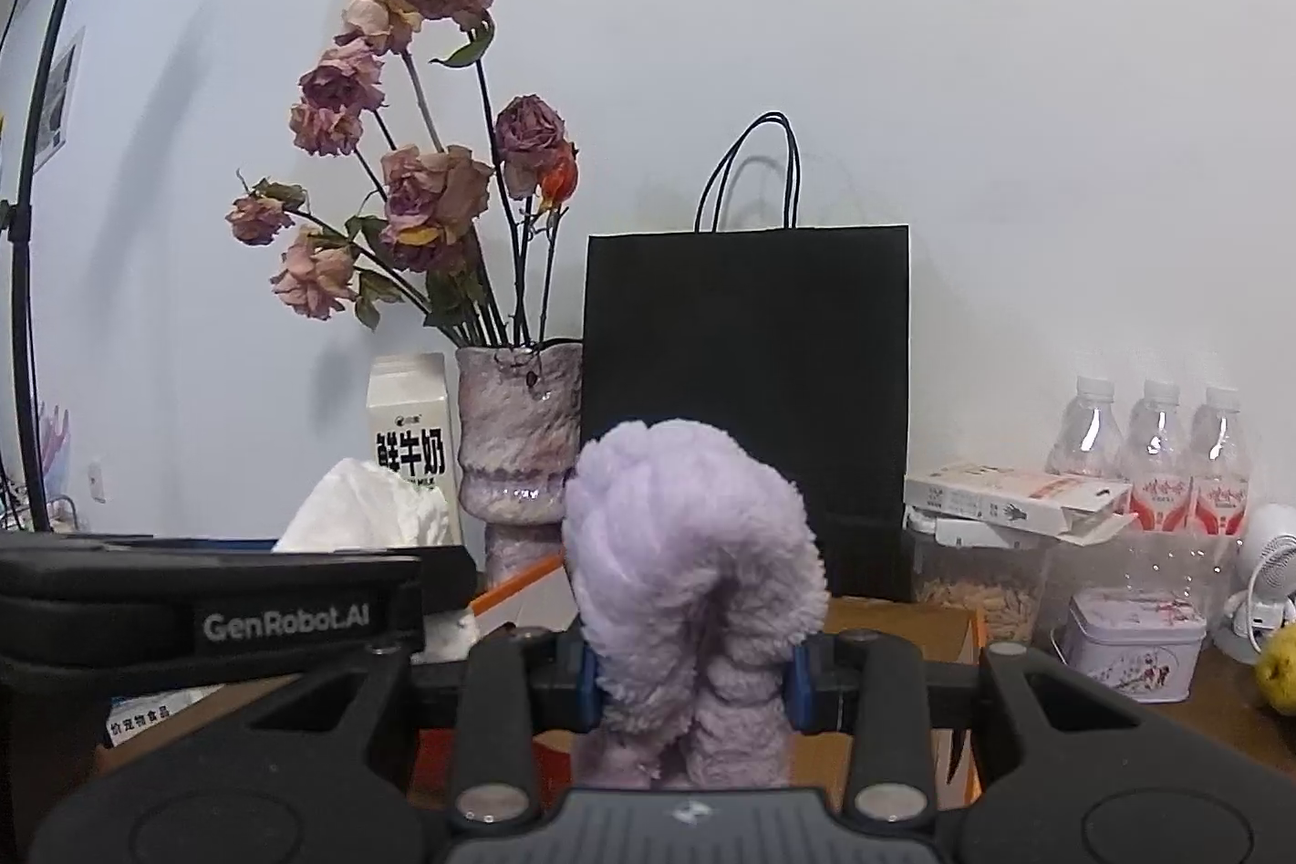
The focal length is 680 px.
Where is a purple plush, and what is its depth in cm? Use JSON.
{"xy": [695, 566], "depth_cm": 9.7}
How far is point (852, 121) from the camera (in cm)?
52.8
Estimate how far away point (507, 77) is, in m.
0.621
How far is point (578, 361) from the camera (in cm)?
55.4
